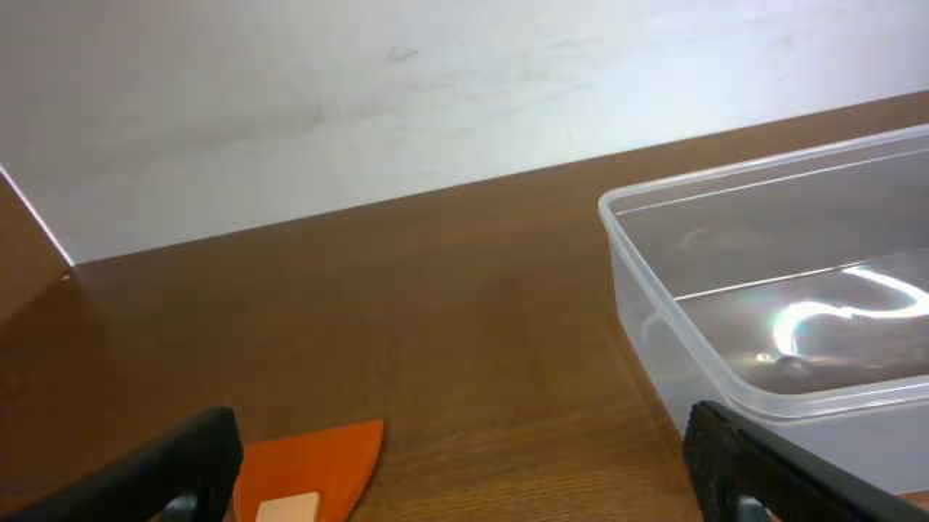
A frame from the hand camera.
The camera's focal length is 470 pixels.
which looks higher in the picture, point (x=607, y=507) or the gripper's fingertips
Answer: In the picture, the gripper's fingertips appear higher than point (x=607, y=507).
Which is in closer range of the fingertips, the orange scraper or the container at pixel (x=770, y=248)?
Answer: Pretty sure it's the orange scraper.
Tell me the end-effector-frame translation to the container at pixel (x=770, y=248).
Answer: Shift 219 mm right, 67 mm down and 237 mm forward.
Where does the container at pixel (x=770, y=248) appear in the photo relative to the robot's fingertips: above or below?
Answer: The container at pixel (x=770, y=248) appears above the robot's fingertips in the photo.
